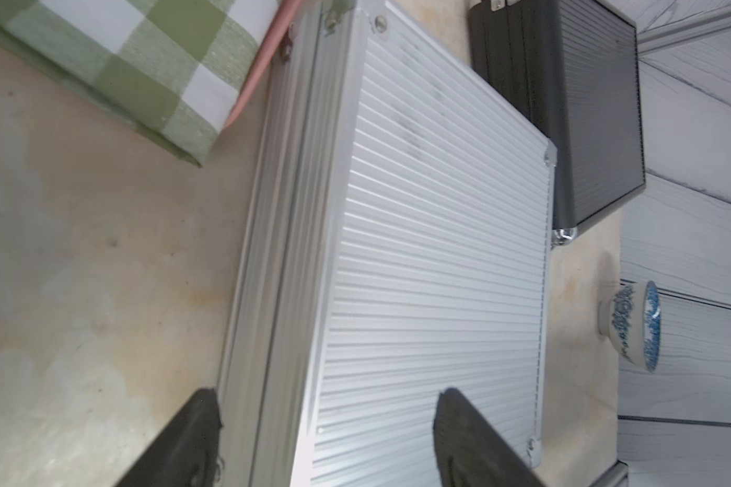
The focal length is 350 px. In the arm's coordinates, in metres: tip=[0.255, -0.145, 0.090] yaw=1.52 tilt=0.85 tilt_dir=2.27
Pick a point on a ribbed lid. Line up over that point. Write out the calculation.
Ribbed lid: pixel (429, 274)
Going straight down, the gripper lands at: (205, 333)
Gap right in the picture ≈ 0.077 m
Gap up in the picture ≈ 0.023 m
Picture right, in the arm's axes = (cos(yaw), sin(yaw)) = (cos(1.52), sin(1.52)) = (0.051, 0.999)
Picture up, in the arm's axes = (-sin(yaw), cos(yaw)) = (-0.999, 0.051)
Move = gap right × picture right + gap up × picture up = 0.077 × (0.051, 0.999) + 0.023 × (-0.999, 0.051) = (-0.019, 0.078) m
Goal = tip + move = (0.255, -0.145) + (-0.019, 0.078) = (0.236, -0.067) m
Distance to move = √((-0.019)² + 0.078²) = 0.080 m
Lined up before moving (within 0.02 m)? 0.080 ≥ 0.02, so no
